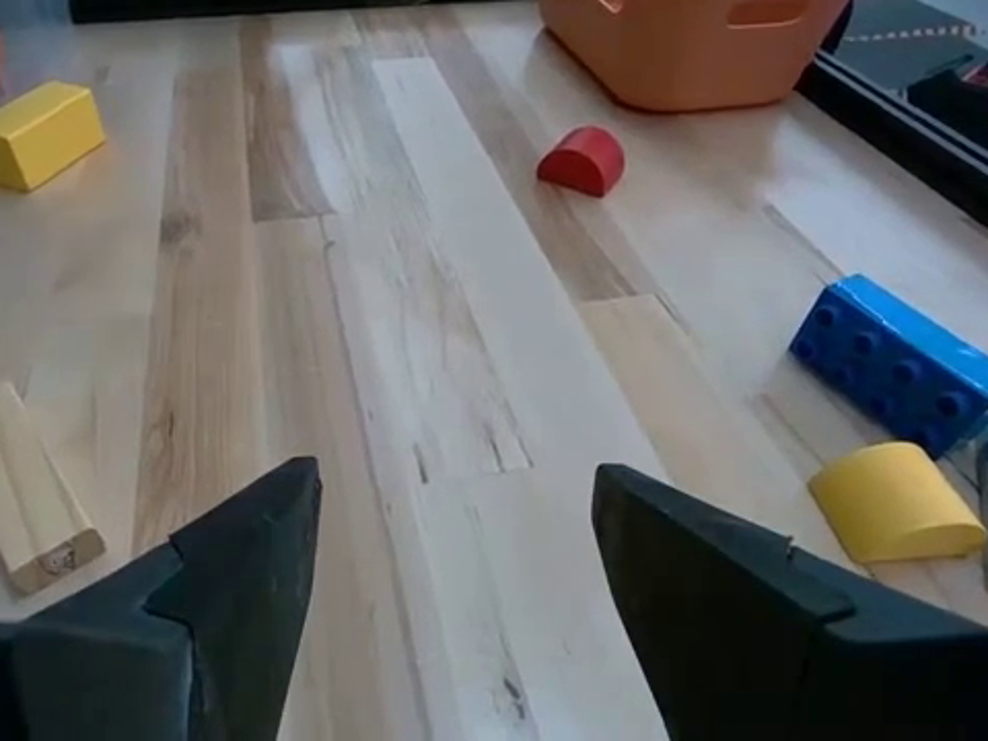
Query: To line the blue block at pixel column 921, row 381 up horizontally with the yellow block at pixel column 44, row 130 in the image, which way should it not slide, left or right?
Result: right
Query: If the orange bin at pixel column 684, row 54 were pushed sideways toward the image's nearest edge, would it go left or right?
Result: right
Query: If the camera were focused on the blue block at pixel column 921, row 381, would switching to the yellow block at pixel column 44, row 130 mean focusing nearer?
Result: no
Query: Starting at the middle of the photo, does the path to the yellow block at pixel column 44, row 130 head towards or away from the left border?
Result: towards
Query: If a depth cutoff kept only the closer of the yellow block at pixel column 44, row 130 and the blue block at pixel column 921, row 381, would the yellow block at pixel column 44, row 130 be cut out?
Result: yes
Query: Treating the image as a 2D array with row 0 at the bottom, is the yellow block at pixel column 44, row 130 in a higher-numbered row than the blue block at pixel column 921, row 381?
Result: yes
